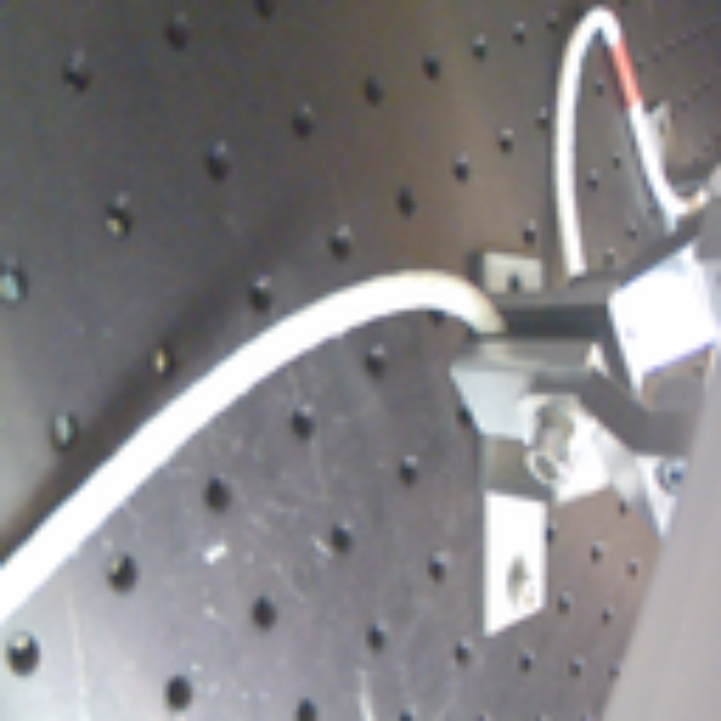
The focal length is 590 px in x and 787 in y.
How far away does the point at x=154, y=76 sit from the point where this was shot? About 12.1 cm
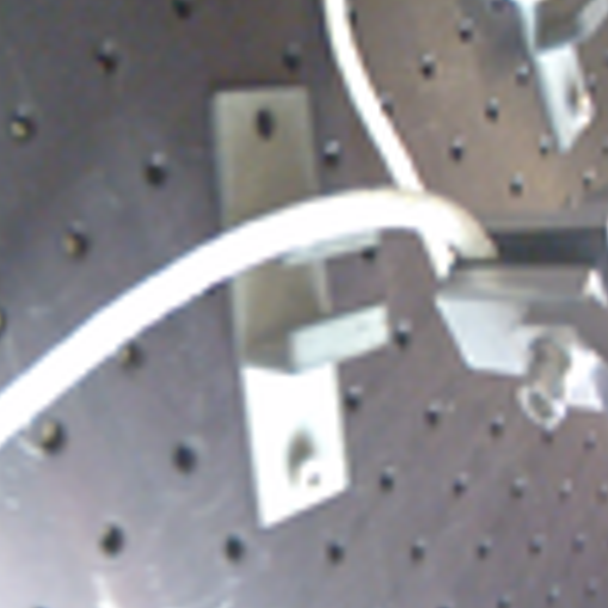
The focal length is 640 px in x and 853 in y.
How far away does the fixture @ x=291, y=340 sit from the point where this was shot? About 15.2 cm
